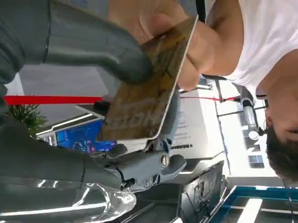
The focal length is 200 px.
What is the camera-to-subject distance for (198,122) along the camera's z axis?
5.396m

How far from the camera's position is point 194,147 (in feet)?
17.832

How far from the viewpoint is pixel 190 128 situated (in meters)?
5.502

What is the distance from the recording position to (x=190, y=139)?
549.2 centimetres
